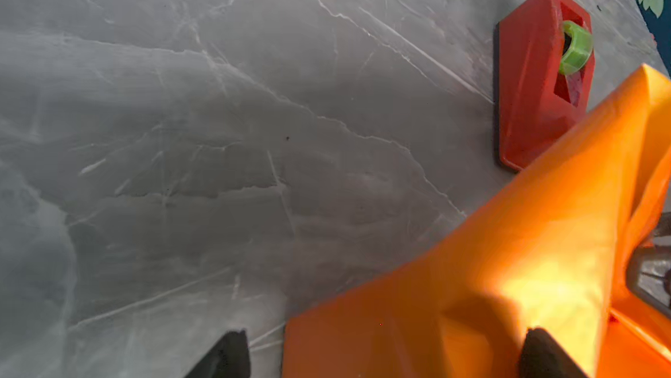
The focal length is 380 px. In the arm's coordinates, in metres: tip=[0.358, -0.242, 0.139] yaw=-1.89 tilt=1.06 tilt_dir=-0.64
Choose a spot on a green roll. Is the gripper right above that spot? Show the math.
Green roll: at (577, 36)
Where the gripper would land: (255, 361)
Error right in the picture: about 0.206 m
Error up in the picture: about 0.220 m
Picture right, in the arm's axes = (cos(yaw), sin(yaw)) = (cos(-1.89), sin(-1.89)) = (-0.314, -0.949)
Picture up, in the arm's axes = (-sin(yaw), cos(yaw)) = (0.949, -0.314)
Move = error right * picture right + error up * picture up = 0.206 * (-0.314, -0.949) + 0.220 * (0.949, -0.314) = (0.144, -0.265) m
New position = tip + move = (0.358, -0.242) + (0.144, -0.265) = (0.502, -0.507) m
Distance to move = sqrt(0.144^2 + (-0.265)^2) = 0.302 m
Lined up (within 0.02 m)? 0.302 >= 0.02, so no
